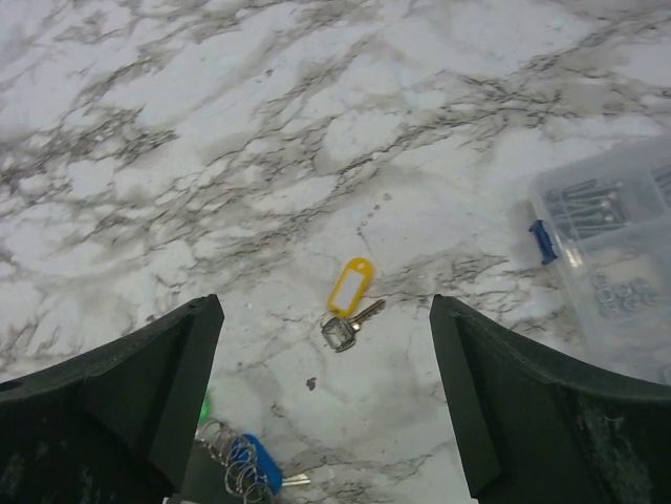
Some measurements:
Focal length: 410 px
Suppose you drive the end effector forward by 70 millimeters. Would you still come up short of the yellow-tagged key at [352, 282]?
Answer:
Yes.
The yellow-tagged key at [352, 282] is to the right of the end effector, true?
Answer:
Yes.
